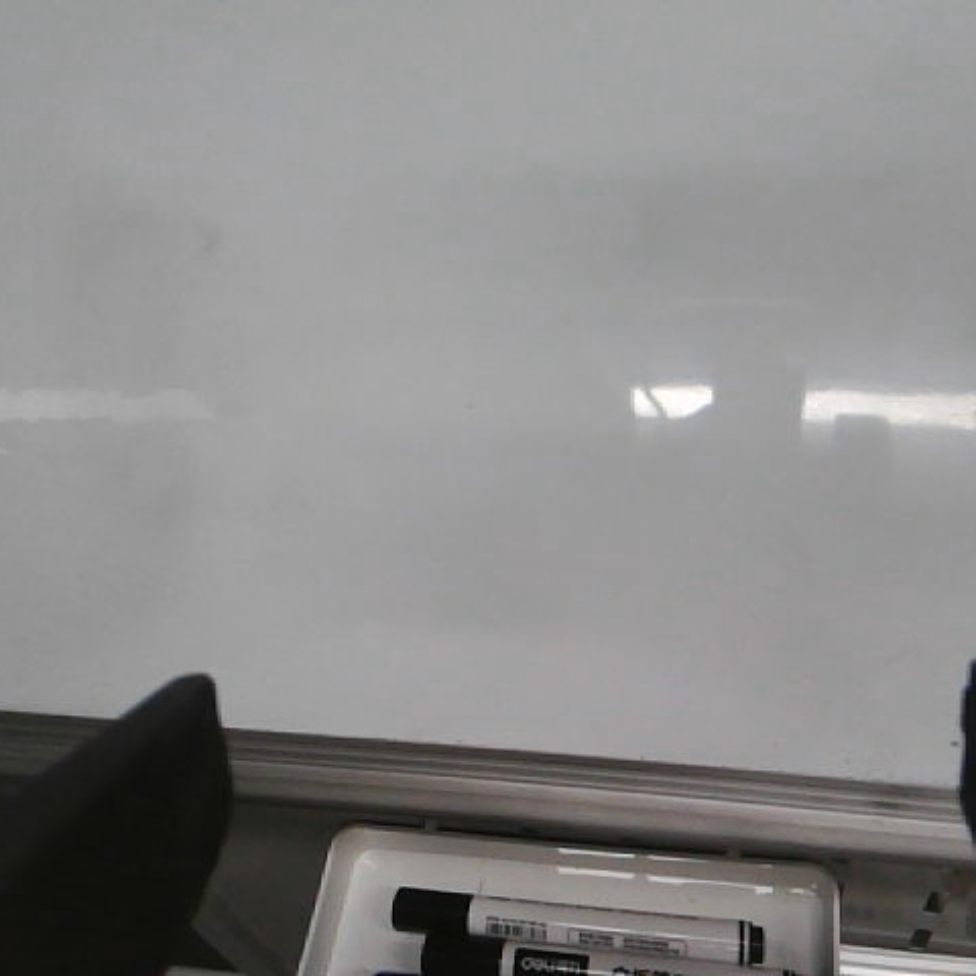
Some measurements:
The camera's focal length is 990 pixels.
Q1. Current distance from fingertips to the marker seen at (606, 930)? I need it in centimetres.
A1. 29.9 cm

Q2. Measured only along the gripper's pointing direction, how far away from the fingertips is the whiteboard seen at (635, 381)? I need it in centimetres.
A2. 13.5 cm

Q3. how much to nudge the hand left or right for the whiteboard seen at (635, 381)
I need it in centimetres.
A3. 1.0 cm right

